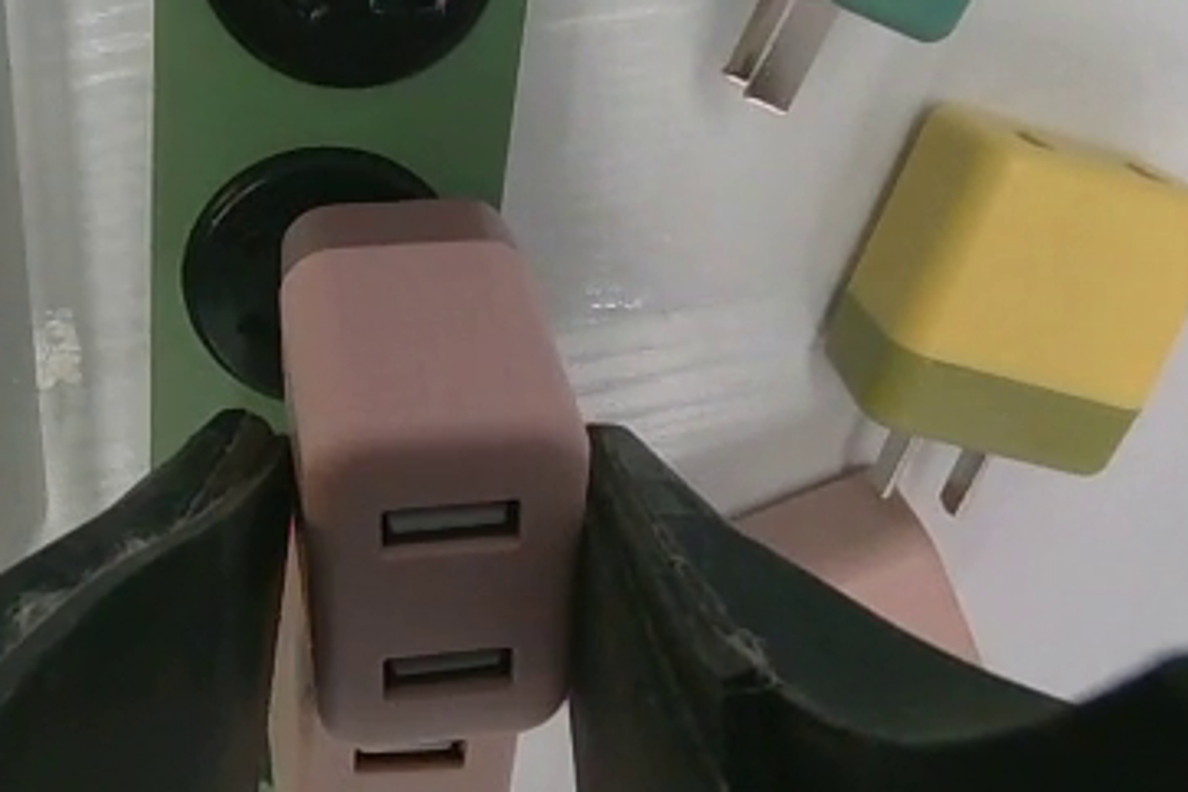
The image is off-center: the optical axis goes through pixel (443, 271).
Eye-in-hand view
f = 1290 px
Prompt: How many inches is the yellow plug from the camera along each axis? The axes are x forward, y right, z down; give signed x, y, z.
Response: 6.9, 3.2, 0.0

